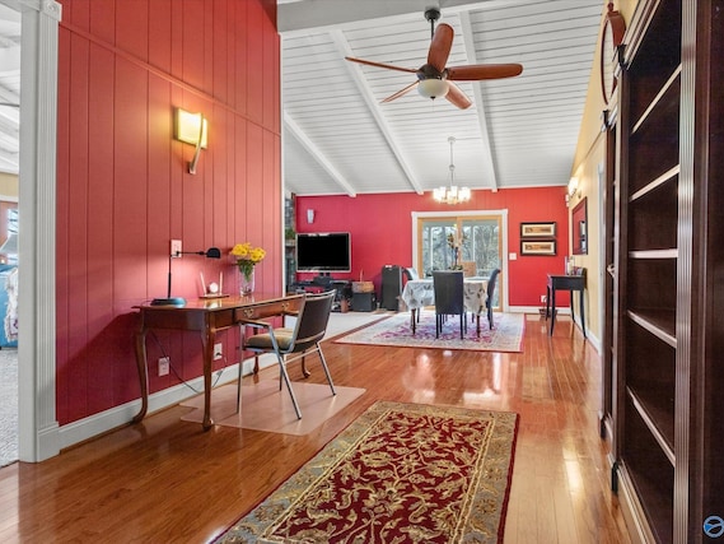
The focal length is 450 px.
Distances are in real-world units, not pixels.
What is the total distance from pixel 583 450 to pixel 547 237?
6770 millimetres

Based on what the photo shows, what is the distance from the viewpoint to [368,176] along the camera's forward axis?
8.96 m

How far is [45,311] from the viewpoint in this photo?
2.42 m

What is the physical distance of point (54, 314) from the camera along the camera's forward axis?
2470mm

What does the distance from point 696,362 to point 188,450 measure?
2.38 metres

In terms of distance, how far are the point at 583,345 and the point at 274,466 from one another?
428 centimetres

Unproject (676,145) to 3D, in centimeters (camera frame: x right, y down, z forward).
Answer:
(136, -55, 192)

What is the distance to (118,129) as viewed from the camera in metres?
2.85

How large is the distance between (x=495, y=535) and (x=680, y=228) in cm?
124

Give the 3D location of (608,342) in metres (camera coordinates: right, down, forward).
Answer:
(1.35, 0.38, 2.43)

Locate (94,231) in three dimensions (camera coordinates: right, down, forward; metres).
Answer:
(-1.57, -0.24, 2.70)

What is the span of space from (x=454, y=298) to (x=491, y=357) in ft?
3.64

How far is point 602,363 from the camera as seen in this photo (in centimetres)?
249

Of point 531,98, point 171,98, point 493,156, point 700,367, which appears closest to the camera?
point 700,367

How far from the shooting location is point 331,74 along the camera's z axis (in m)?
5.95

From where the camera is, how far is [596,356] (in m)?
4.73

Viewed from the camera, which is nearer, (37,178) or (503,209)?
(37,178)

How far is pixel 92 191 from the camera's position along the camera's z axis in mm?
2679

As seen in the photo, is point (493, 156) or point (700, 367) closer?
point (700, 367)

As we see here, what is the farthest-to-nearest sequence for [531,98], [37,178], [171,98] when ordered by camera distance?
[531,98]
[171,98]
[37,178]

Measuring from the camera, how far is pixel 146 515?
1831 millimetres

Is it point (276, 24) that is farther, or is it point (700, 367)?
point (276, 24)

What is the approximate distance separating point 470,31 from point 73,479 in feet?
16.5
